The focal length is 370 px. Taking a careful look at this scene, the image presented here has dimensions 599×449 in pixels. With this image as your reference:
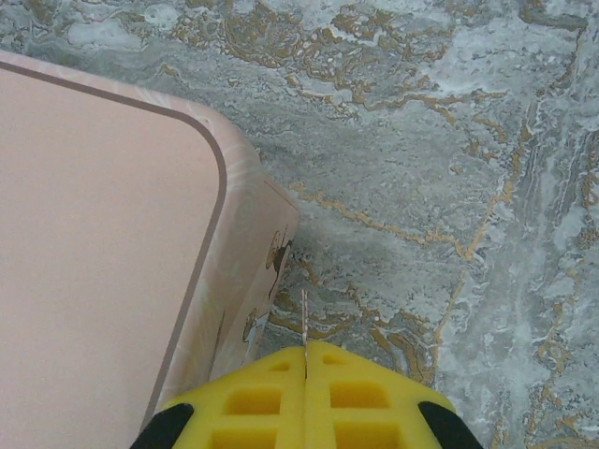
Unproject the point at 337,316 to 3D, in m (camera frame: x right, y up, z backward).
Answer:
(0.014, -0.037, -0.145)

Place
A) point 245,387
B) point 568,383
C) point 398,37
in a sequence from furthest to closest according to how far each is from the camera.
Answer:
point 398,37
point 568,383
point 245,387

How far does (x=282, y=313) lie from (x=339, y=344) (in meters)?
0.026

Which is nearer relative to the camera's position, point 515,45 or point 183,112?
point 183,112

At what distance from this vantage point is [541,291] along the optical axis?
0.443 feet

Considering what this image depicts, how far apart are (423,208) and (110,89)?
11.3 centimetres

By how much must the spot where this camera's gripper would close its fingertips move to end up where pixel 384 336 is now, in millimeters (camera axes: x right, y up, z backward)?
(31, -8, -48)

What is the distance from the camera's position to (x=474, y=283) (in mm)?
139

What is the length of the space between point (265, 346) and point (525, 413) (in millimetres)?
100

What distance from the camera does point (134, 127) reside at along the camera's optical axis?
0.074 m

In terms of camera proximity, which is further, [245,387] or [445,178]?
[445,178]

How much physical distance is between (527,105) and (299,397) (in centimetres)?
14.1

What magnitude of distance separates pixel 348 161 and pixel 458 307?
0.071 metres

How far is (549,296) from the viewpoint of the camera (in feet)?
0.441

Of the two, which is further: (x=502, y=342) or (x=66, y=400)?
(x=502, y=342)

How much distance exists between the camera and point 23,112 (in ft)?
0.257

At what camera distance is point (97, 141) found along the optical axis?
0.246ft

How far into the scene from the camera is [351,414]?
6.1 centimetres

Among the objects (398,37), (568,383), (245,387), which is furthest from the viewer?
(398,37)

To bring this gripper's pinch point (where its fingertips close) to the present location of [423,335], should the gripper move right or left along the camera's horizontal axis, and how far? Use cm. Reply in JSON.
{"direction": "right", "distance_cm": 4.6}

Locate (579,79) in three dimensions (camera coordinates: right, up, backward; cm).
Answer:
(10.8, 5.6, -14.0)

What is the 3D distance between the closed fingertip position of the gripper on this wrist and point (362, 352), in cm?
5.5

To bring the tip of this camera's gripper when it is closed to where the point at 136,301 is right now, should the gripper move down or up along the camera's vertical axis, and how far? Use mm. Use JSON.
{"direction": "up", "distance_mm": 21}

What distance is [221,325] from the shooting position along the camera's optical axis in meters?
0.083

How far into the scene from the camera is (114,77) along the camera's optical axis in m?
0.169

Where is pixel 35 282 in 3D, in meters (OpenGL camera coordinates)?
(-0.055, -0.012, -0.074)

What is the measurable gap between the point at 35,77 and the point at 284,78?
9.8 cm
